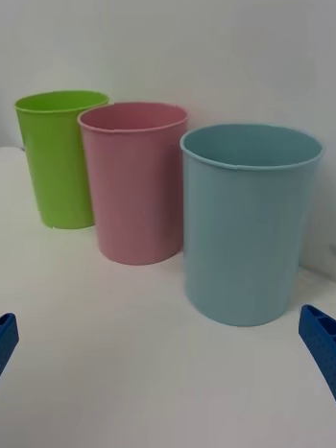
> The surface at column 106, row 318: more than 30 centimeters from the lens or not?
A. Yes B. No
A
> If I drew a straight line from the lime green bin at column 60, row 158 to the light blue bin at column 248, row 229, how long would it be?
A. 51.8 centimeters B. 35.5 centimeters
B
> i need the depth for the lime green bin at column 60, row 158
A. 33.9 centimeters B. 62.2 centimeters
B
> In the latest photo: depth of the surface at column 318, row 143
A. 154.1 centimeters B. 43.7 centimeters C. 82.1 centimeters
B
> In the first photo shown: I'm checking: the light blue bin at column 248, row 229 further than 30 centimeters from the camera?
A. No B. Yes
B
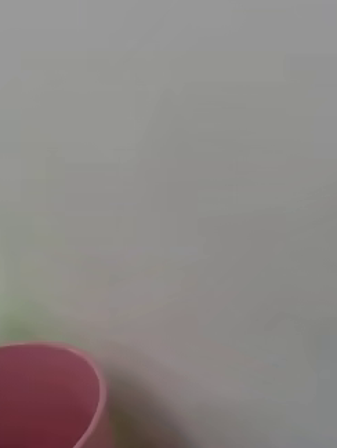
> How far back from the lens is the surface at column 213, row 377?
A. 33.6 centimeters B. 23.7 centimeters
A
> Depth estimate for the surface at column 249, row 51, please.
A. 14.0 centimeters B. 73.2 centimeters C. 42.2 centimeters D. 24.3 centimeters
D
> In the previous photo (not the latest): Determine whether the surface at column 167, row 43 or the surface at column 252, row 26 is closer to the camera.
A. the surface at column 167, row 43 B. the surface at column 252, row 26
B
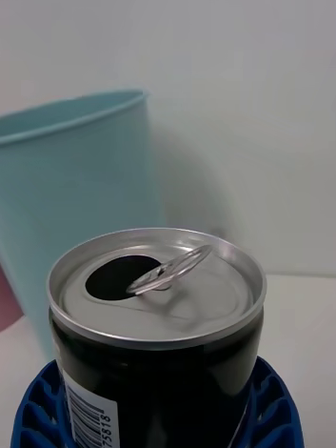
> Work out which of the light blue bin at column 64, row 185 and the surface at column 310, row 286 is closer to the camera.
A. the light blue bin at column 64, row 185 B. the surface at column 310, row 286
A
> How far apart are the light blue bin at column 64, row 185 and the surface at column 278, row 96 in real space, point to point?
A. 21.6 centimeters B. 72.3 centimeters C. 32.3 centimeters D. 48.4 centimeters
A
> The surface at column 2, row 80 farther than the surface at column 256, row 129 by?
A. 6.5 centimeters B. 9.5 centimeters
A
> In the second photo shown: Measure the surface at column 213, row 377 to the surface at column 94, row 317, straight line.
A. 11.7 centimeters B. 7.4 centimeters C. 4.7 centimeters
A
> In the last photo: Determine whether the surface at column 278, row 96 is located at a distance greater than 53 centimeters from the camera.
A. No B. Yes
A
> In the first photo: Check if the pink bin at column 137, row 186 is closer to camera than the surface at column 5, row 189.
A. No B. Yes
B
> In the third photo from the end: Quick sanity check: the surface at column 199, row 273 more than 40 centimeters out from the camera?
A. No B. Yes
B
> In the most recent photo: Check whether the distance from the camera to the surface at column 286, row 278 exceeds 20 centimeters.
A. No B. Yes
B
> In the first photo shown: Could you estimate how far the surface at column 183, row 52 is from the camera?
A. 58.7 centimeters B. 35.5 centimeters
A
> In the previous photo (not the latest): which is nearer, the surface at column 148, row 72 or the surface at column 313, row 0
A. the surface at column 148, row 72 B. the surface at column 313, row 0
B
